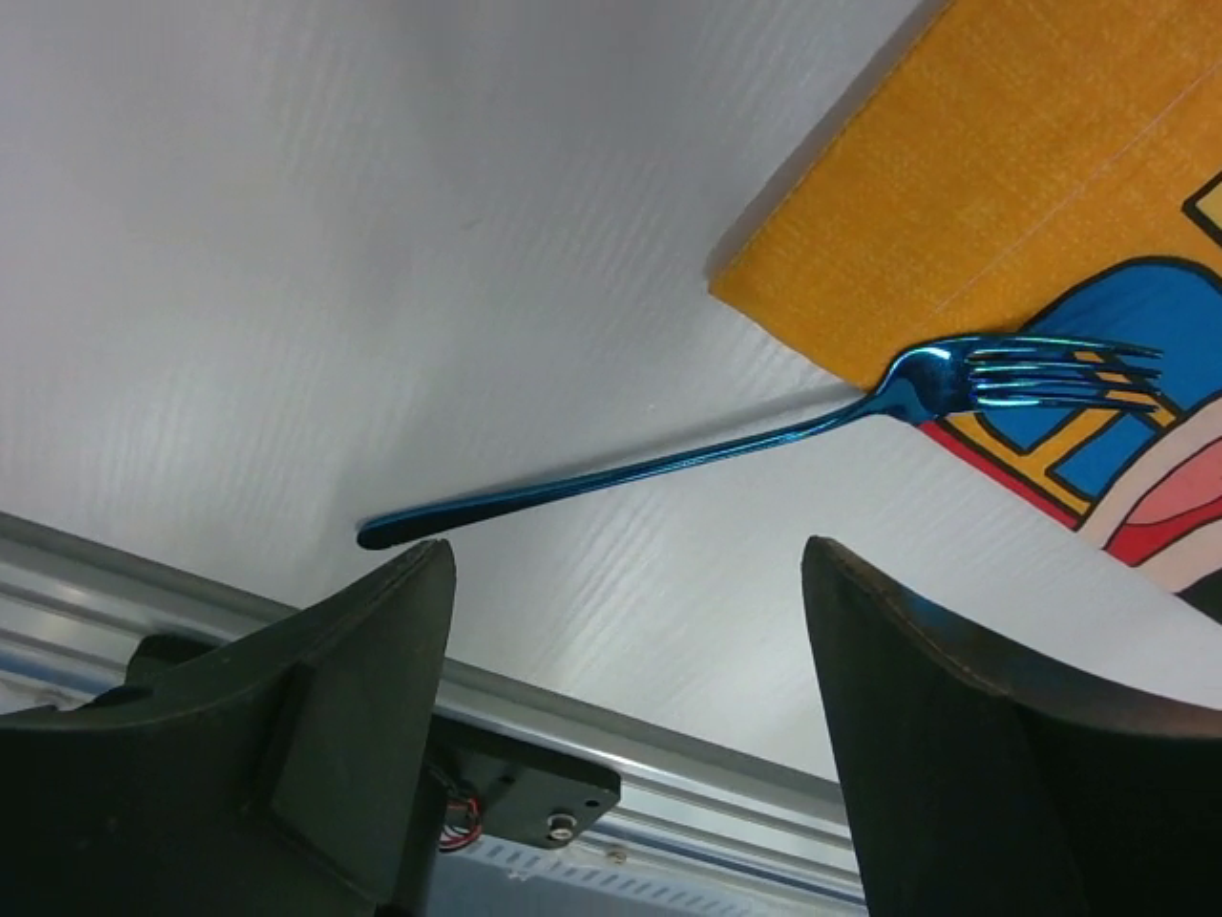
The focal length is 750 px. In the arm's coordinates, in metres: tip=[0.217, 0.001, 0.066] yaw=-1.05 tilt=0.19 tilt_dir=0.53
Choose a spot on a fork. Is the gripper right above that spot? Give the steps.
Fork: pixel (944, 377)
Spot straight below the gripper: (627, 398)
Gap right in the picture ≈ 0.078 m
Gap up in the picture ≈ 0.009 m
Picture right, in the arm's axes = (cos(yaw), sin(yaw)) = (cos(-1.05), sin(-1.05)) = (0.498, -0.867)
Picture up, in the arm's axes = (-sin(yaw), cos(yaw)) = (0.867, 0.498)
Move = gap right × picture right + gap up × picture up = 0.078 × (0.498, -0.867) + 0.009 × (0.867, 0.498) = (0.047, -0.063) m
Target = tip + move = (0.217, 0.001) + (0.047, -0.063) = (0.264, -0.062) m
Length of the move = √(0.047² + (-0.063)²) = 0.079 m
Lined up (within 0.02 m)? 0.079 ≥ 0.02, so no
